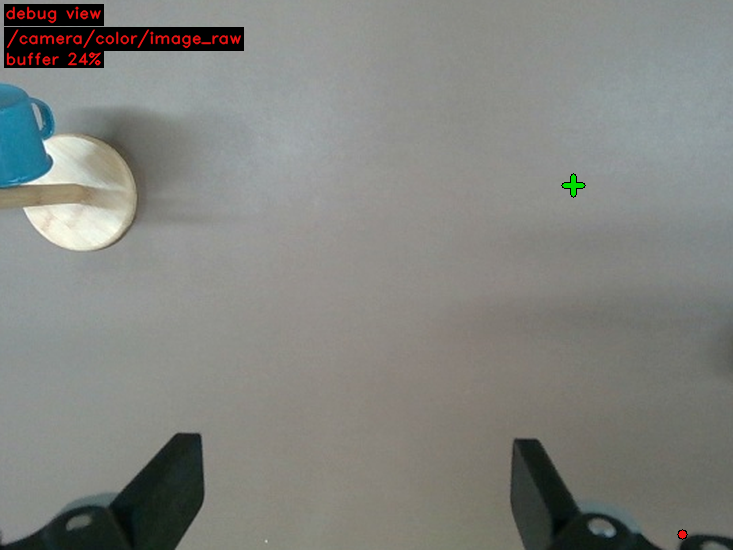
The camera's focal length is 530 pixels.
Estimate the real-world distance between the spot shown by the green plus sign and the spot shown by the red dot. About 457 mm
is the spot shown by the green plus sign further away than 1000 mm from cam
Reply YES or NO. NO
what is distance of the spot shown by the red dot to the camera About 634 mm
